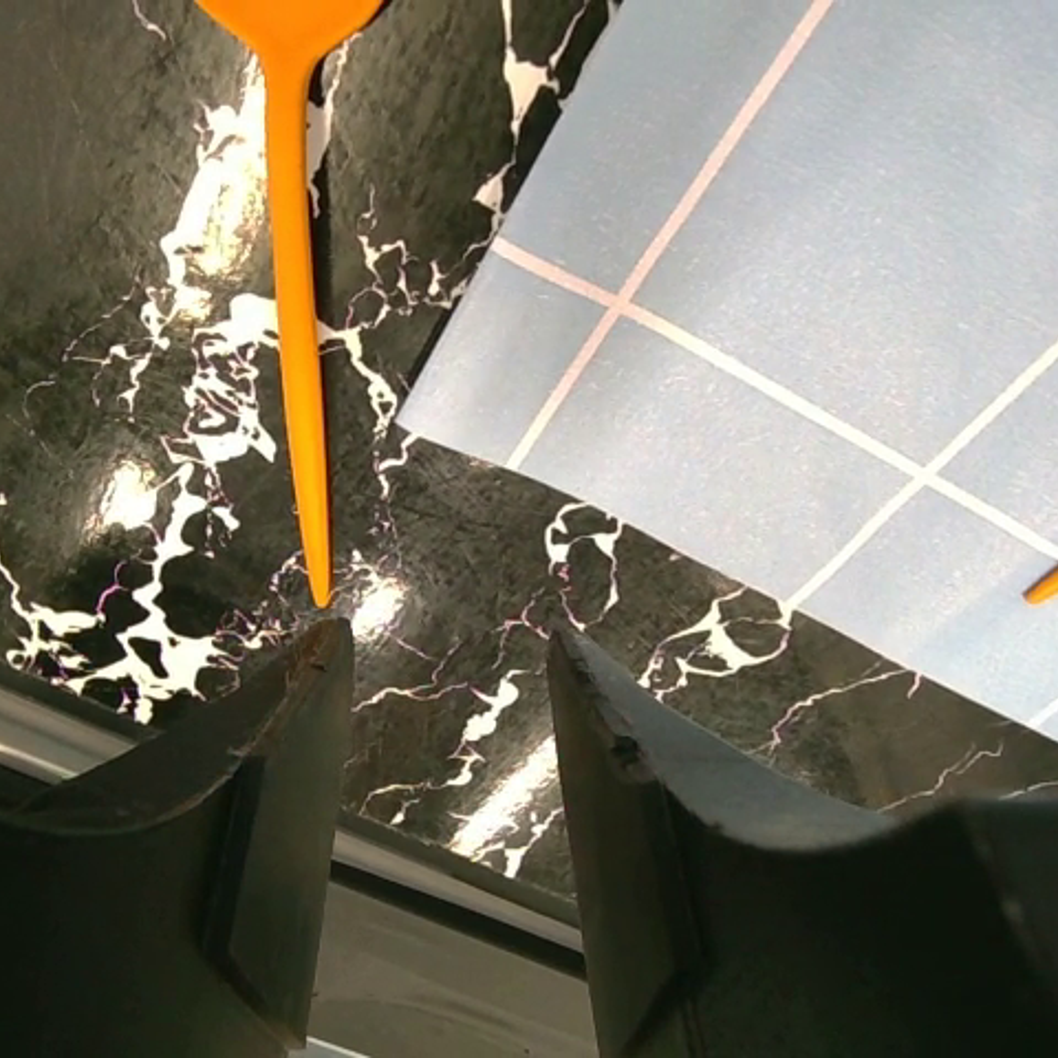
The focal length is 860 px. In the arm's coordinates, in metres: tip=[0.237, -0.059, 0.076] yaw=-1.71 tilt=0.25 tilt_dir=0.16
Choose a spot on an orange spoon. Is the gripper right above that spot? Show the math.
Orange spoon: at (289, 34)
Where the gripper would land: (475, 462)
Gap right in the picture ≈ -0.034 m
Gap up in the picture ≈ 0.087 m
Picture right, in the arm's axes = (cos(yaw), sin(yaw)) = (cos(-1.71), sin(-1.71)) = (-0.139, -0.990)
Picture up, in the arm's axes = (-sin(yaw), cos(yaw)) = (0.990, -0.139)
Move = gap right * picture right + gap up * picture up = -0.034 * (-0.139, -0.990) + 0.087 * (0.990, -0.139) = (0.091, 0.022) m
New position = tip + move = (0.237, -0.059) + (0.091, 0.022) = (0.328, -0.037) m
Distance to move = sqrt(0.091^2 + 0.022^2) = 0.094 m
Lined up (within 0.02 m)? 0.094 >= 0.02, so no
